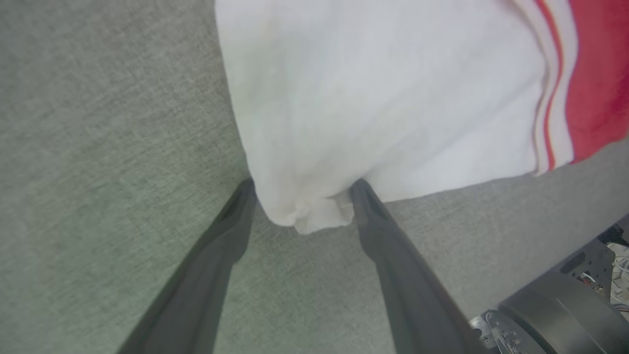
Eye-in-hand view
From the camera's point of view, is the surface at <477, 252> more than 2.4in away?
Options: No | Yes
=> Yes
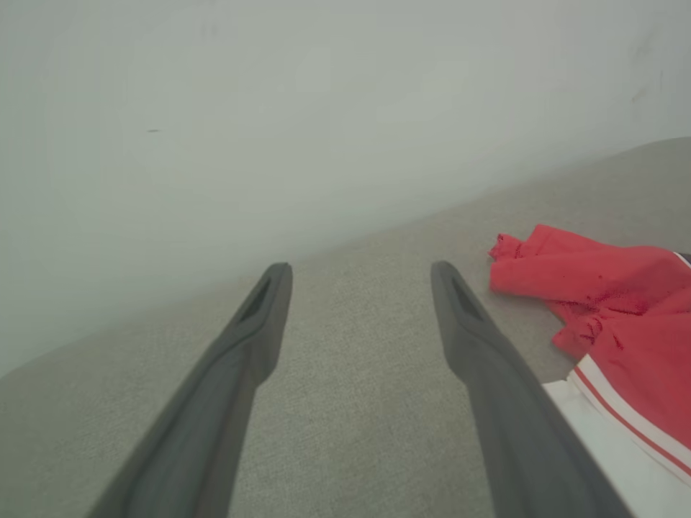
From the camera's point of view, is the surface at <386, 386> more than 20in away?
Options: No | Yes
=> No
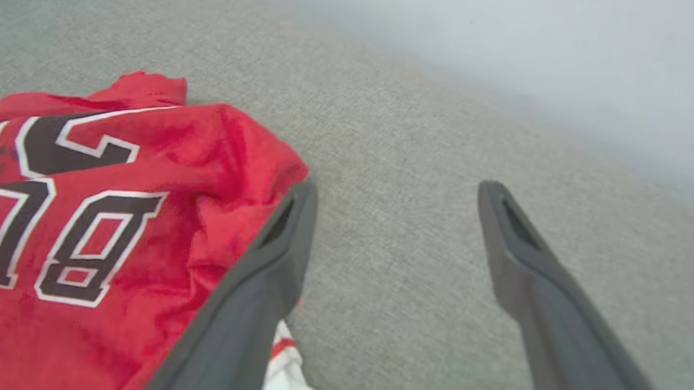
From the camera's point of view, is the surface at <192, 282> more than 10in away?
Options: Yes | No
=> No
